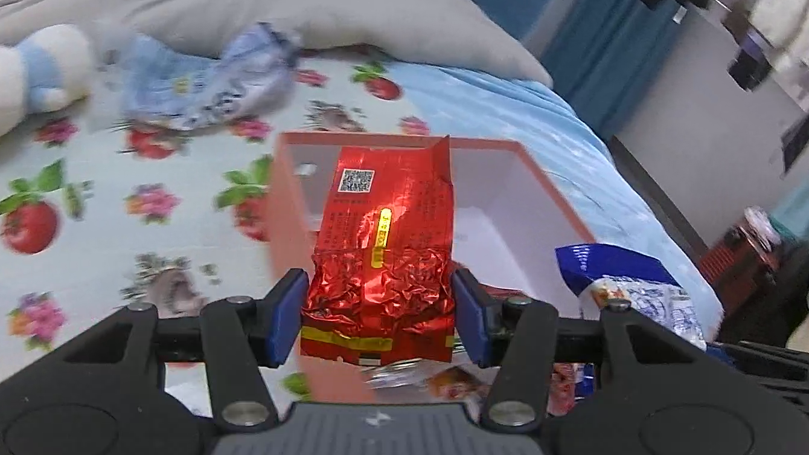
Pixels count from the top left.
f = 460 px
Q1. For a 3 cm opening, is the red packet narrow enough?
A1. no

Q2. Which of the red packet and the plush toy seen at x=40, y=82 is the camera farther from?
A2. plush toy

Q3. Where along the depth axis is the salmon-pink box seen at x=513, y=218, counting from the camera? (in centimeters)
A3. 56.6

